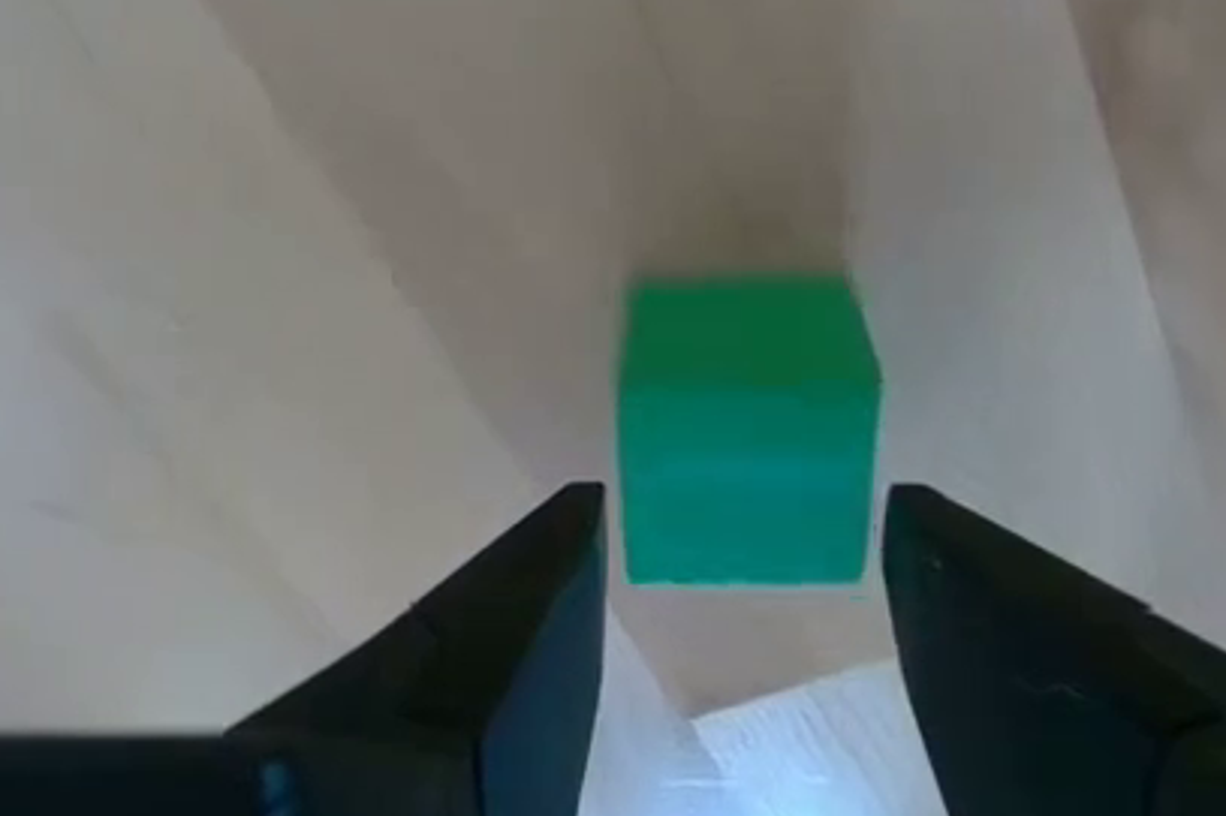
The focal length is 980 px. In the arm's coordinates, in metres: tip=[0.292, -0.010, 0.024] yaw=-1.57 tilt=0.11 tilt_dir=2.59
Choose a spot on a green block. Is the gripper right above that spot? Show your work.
Green block: at (748, 386)
Spot straight below the gripper: (746, 508)
Offset right in the picture ≈ 0.000 m
Offset up in the picture ≈ 0.014 m
Picture right, in the arm's axes = (cos(yaw), sin(yaw)) = (cos(-1.57), sin(-1.57)) = (0.001, -1.000)
Picture up, in the arm's axes = (-sin(yaw), cos(yaw)) = (1.000, 0.001)
Move = offset right · picture right + offset up · picture up = 0.000 · (0.001, -1.000) + 0.014 · (1.000, 0.001) = (0.014, 0.000) m
Target = tip + move = (0.292, -0.010) + (0.014, 0.000) = (0.306, -0.010) m
Distance to move = √(0.014² + 0.000²) = 0.014 m
Lined up (within 0.02 m)? 0.014 < 0.02, so yes
